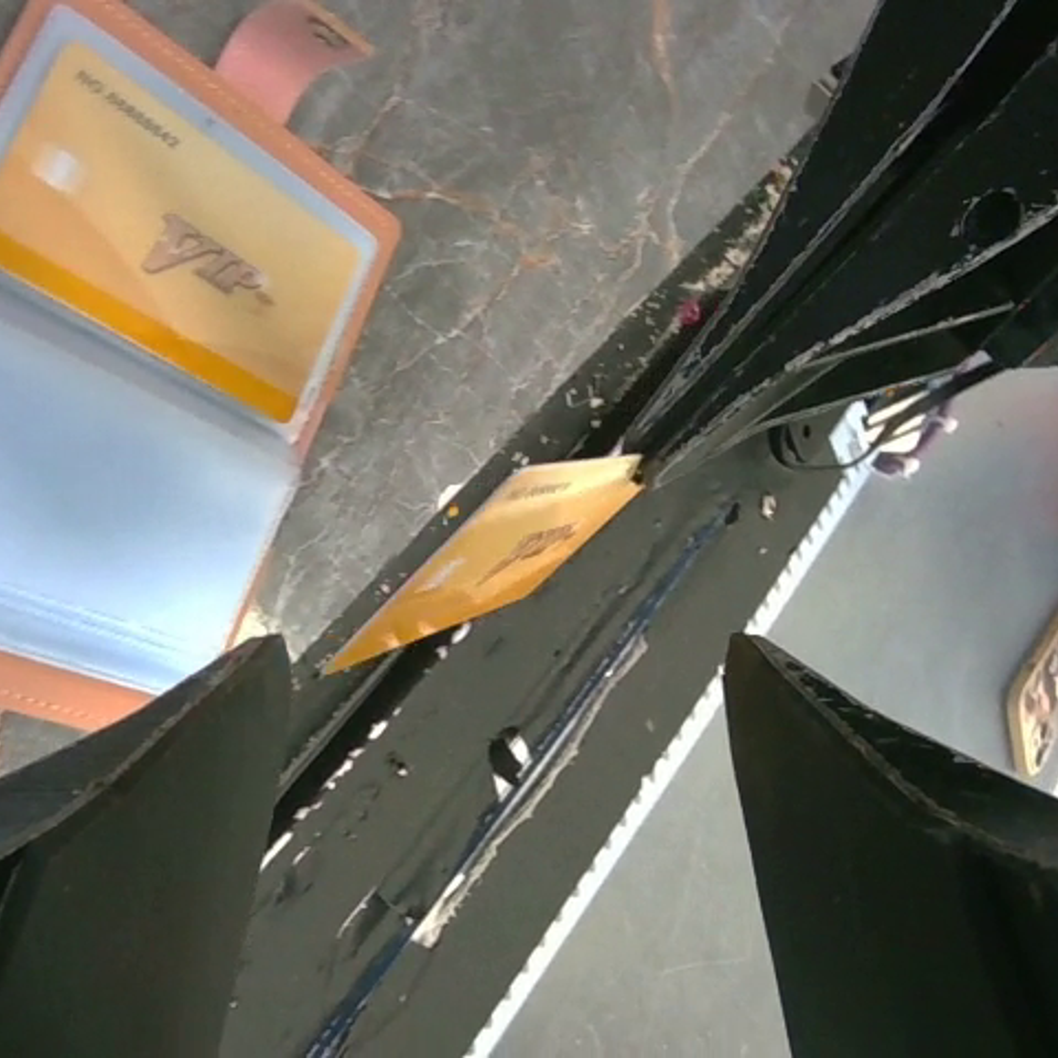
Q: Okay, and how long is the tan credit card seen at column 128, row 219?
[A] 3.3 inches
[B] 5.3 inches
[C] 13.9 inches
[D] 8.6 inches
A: [A]
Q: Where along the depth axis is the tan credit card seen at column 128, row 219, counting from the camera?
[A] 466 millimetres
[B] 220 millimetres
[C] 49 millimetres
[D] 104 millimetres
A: [B]
